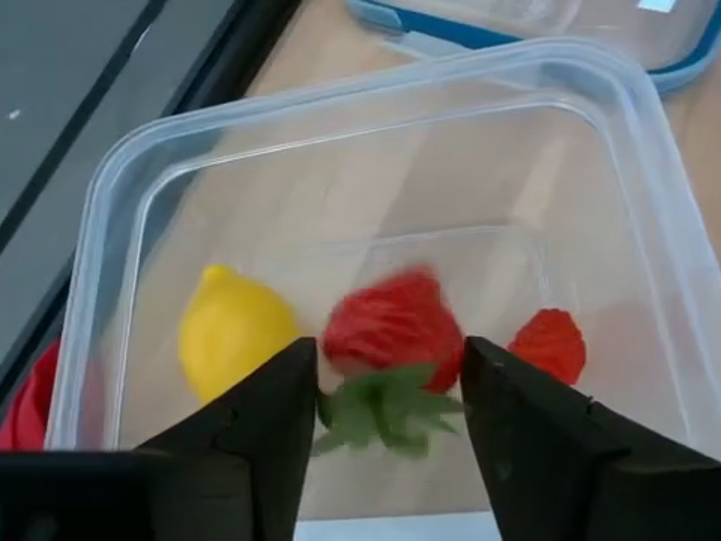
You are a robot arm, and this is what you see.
Prompt: Which one is more in the foreground, the lemon at pixel (x=232, y=326) or the tupperware at pixel (x=645, y=196)?
Response: the tupperware

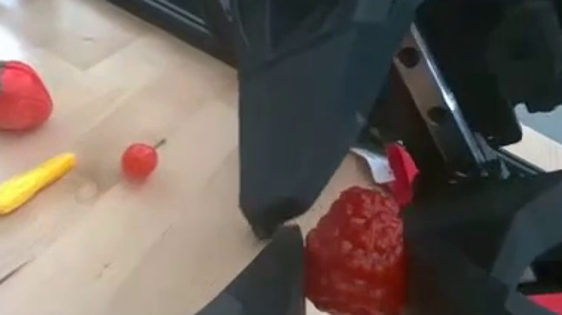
Prompt: Which one is more in the foreground, pixel (x=289, y=106) or pixel (x=158, y=51)?
Response: pixel (x=289, y=106)

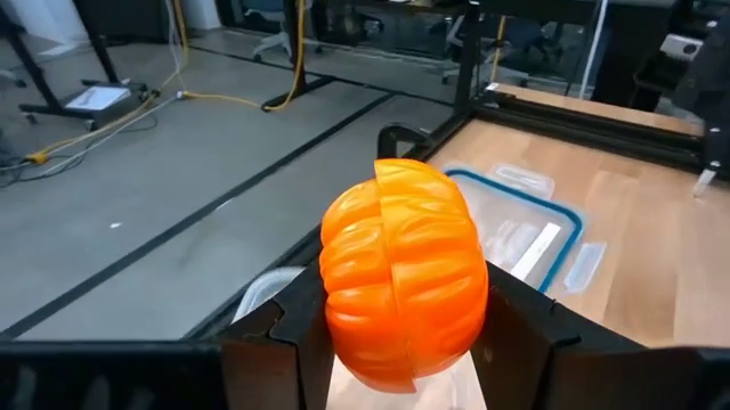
Prompt: Which one is more in the foreground, the orange toy pumpkin at pixel (x=398, y=284) or pixel (x=268, y=25)?
Response: the orange toy pumpkin at pixel (x=398, y=284)

